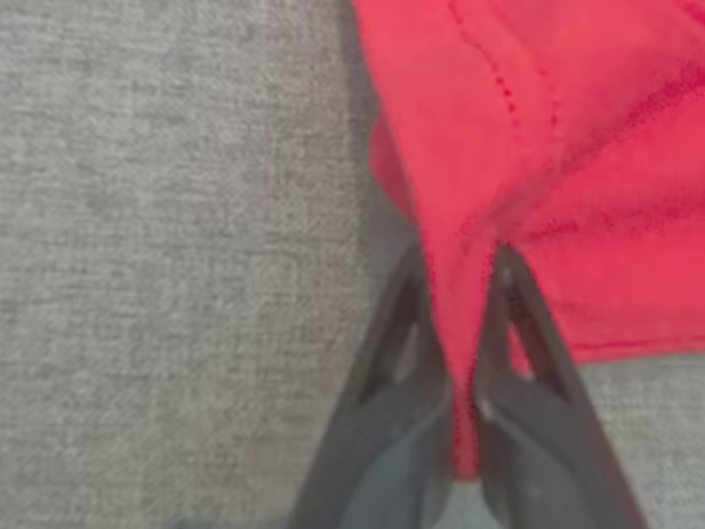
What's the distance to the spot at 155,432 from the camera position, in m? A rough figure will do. ~0.12 metres
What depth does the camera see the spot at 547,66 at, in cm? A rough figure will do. ~12 centimetres
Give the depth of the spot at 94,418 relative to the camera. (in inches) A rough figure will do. ~5 inches
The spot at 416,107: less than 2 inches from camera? nope
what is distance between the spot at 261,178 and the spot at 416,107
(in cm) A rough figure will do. ~3 centimetres
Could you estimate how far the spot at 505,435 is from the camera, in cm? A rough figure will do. ~8 centimetres
